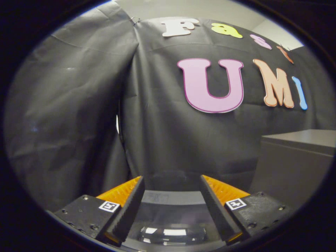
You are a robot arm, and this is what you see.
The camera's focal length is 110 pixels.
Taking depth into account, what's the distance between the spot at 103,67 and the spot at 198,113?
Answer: Approx. 37.0 cm.
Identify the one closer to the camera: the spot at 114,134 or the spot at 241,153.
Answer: The spot at 241,153.
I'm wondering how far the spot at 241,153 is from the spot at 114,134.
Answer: Approx. 43.6 cm.
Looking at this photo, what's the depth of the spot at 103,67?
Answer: Approx. 30.3 cm.
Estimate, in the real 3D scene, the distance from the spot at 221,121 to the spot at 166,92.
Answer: Approx. 19.7 cm.
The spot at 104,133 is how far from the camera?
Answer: Approx. 35.1 cm.
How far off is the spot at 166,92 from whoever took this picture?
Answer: Approx. 34.2 cm.
